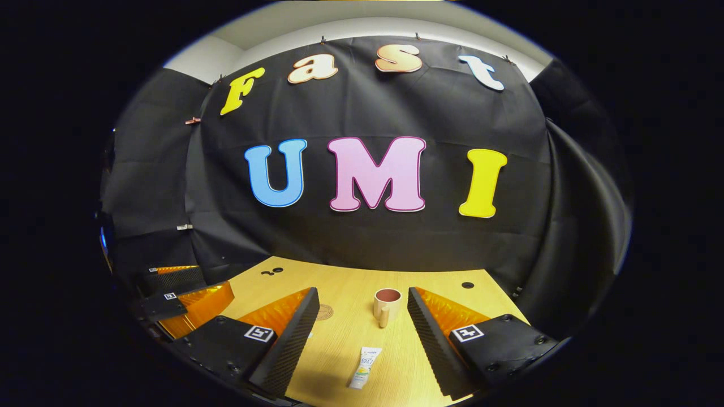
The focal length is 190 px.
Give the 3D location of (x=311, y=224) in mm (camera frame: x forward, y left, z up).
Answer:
(751, 219, -76)

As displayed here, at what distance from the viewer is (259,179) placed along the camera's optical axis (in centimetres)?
70.8

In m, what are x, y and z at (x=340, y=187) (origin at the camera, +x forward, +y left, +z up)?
(0.672, 0.082, 0.089)

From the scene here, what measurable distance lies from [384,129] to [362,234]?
0.465 meters

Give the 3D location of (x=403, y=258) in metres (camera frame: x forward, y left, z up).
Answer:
(0.729, -0.170, -0.241)

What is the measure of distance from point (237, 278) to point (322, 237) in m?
0.478

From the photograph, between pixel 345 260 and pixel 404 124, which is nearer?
pixel 404 124

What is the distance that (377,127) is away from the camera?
595 mm

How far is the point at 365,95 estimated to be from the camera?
56.4 cm

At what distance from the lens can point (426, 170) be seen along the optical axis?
61.1cm

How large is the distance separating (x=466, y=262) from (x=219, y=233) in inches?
49.98

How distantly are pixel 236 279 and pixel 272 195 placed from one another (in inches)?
18.82

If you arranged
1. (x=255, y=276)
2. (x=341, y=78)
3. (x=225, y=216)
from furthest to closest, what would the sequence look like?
(x=225, y=216) → (x=255, y=276) → (x=341, y=78)

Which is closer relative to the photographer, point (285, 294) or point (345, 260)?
point (285, 294)

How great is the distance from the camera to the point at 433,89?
1.676 feet

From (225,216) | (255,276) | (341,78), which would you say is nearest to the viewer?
(341,78)

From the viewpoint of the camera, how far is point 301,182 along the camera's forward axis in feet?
2.256

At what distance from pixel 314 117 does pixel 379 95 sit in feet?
0.877

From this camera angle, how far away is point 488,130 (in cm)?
51.7

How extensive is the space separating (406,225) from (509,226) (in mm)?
466

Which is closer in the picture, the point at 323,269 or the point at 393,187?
the point at 393,187

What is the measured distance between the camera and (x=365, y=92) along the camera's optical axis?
561 millimetres

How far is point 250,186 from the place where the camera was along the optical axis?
0.736 meters
